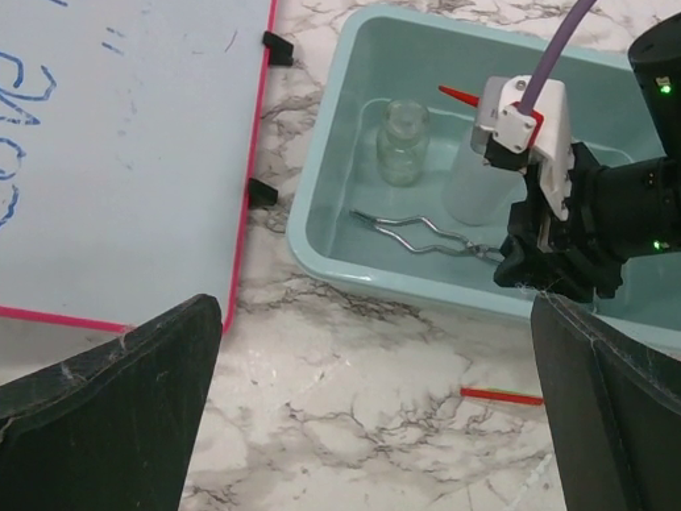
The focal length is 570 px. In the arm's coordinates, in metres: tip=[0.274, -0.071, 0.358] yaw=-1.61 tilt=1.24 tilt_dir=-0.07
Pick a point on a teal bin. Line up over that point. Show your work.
Teal bin: pixel (407, 50)
Where the gripper would land: (355, 408)
Error right in the picture ≈ 0.033 m
Error up in the picture ≈ 0.261 m
Picture right, in the arm's axes = (cos(yaw), sin(yaw)) = (cos(-1.61), sin(-1.61)) = (-0.039, -0.999)
Picture up, in the arm's axes = (-sin(yaw), cos(yaw)) = (0.999, -0.039)
Move = error right × picture right + error up × picture up = 0.033 × (-0.039, -0.999) + 0.261 × (0.999, -0.039) = (0.259, -0.043) m
Target = tip + move = (0.274, -0.071) + (0.259, -0.043) = (0.533, -0.114) m
Distance to move = √(0.259² + (-0.043)²) = 0.263 m
Already lined up (within 0.02 m)? 0.263 ≥ 0.02, so no
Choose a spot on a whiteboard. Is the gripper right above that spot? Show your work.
Whiteboard: pixel (54, 69)
Where the gripper would land: (355, 408)
Error right in the picture ≈ -0.210 m
Error up in the picture ≈ 0.207 m
Picture right, in the arm's axes = (cos(yaw), sin(yaw)) = (cos(-1.61), sin(-1.61)) = (-0.039, -0.999)
Picture up, in the arm's axes = (-sin(yaw), cos(yaw)) = (0.999, -0.039)
Move = error right × picture right + error up × picture up = -0.210 × (-0.039, -0.999) + 0.207 × (0.999, -0.039) = (0.215, 0.202) m
Target = tip + move = (0.274, -0.071) + (0.215, 0.202) = (0.489, 0.131) m
Distance to move = √(0.215² + 0.202²) = 0.295 m
Lined up (within 0.02 m)? 0.295 ≥ 0.02, so no
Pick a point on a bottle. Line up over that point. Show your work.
Bottle: pixel (403, 129)
Where the gripper would land: (355, 408)
Error right in the picture ≈ 0.032 m
Error up in the picture ≈ 0.207 m
Picture right, in the arm's axes = (cos(yaw), sin(yaw)) = (cos(-1.61), sin(-1.61)) = (-0.039, -0.999)
Picture up, in the arm's axes = (-sin(yaw), cos(yaw)) = (0.999, -0.039)
Move = error right × picture right + error up × picture up = 0.032 × (-0.039, -0.999) + 0.207 × (0.999, -0.039) = (0.206, -0.040) m
Target = tip + move = (0.274, -0.071) + (0.206, -0.040) = (0.480, -0.111) m
Distance to move = √(0.206² + (-0.040)²) = 0.210 m
Already lined up (within 0.02 m)? 0.210 ≥ 0.02, so no
